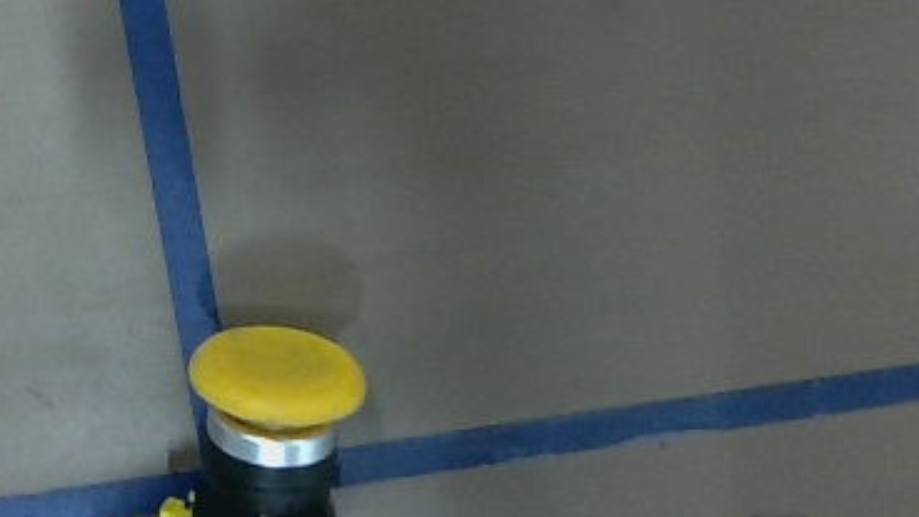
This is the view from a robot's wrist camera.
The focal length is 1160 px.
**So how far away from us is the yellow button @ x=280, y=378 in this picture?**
Around 24.7 cm.

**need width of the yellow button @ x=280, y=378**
Around 3.7 cm.

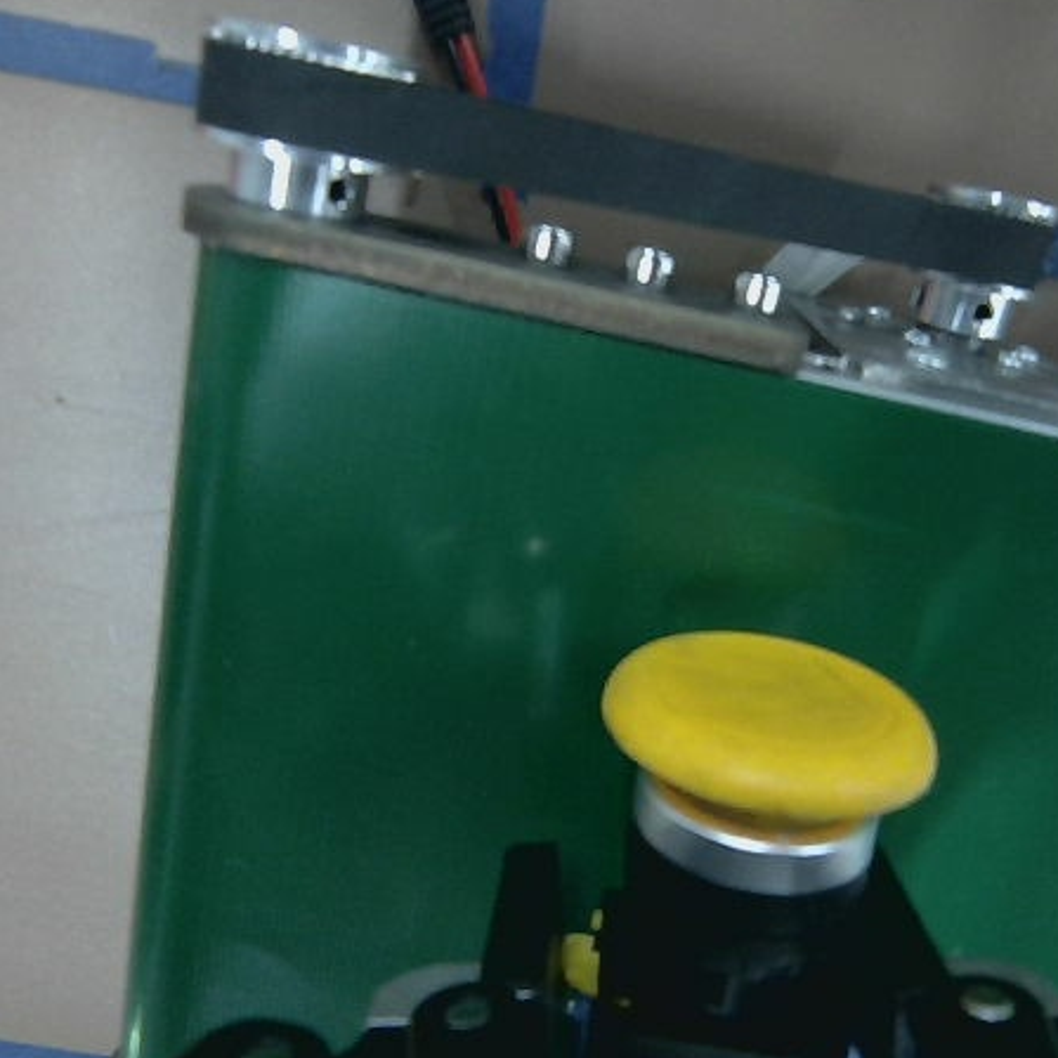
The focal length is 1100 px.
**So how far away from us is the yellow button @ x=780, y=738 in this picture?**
Around 12.6 cm.

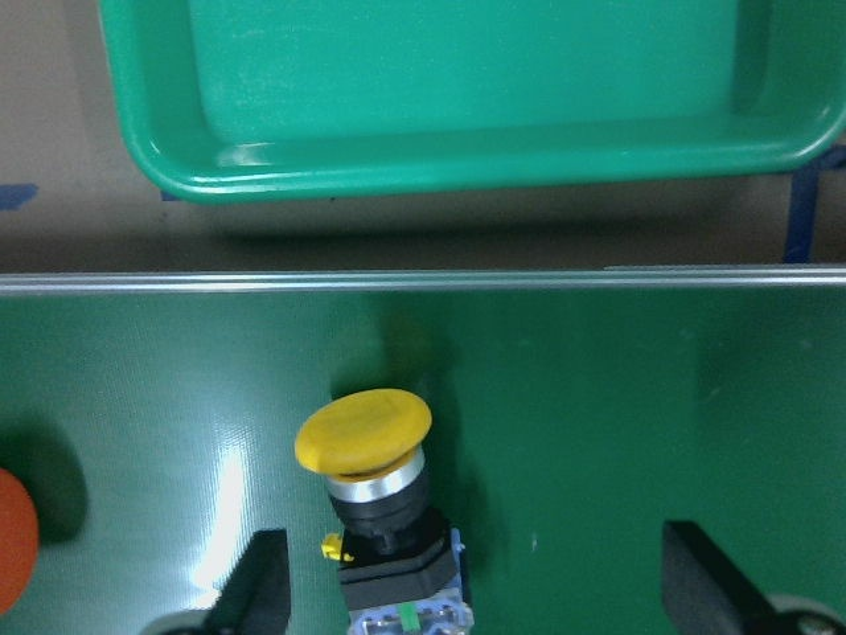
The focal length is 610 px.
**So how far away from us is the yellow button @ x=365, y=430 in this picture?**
Around 17.0 cm.

